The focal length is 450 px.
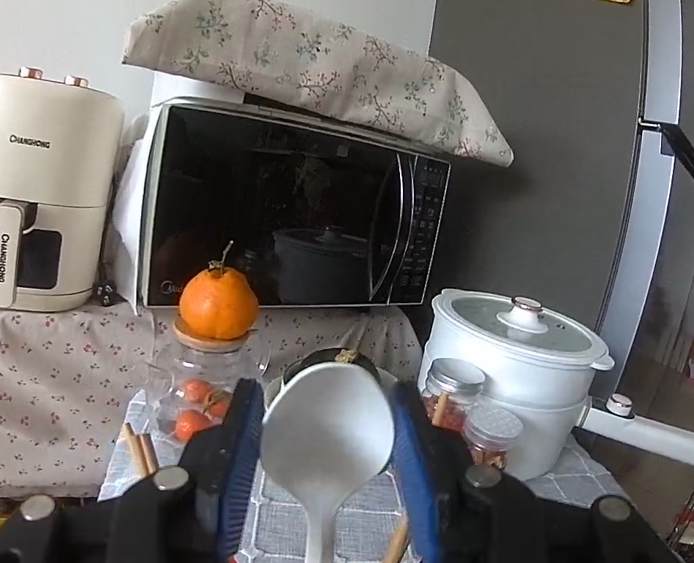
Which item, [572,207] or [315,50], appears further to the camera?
[572,207]

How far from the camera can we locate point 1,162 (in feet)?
1.268

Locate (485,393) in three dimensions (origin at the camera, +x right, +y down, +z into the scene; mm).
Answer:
(146, 117, 446)

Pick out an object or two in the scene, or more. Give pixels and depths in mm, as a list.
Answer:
- white spoon (327, 442): 121 mm

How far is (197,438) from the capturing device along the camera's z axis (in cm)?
9.8

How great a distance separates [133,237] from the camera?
50.0 cm

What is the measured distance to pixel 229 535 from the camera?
0.242 feet

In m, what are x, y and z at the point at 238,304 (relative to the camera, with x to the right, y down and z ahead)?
(-0.104, 0.022, 0.422)

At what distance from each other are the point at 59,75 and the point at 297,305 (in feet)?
1.827

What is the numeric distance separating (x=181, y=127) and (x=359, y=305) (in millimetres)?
361

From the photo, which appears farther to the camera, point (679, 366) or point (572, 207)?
point (679, 366)

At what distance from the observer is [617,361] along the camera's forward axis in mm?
613

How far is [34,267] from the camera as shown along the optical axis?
0.441 m

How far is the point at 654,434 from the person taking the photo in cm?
43.2

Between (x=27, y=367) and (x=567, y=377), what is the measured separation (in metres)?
0.628

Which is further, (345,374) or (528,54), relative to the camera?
(528,54)

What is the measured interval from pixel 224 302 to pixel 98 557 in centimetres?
35.9

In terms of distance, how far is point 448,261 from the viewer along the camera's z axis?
35.95 inches
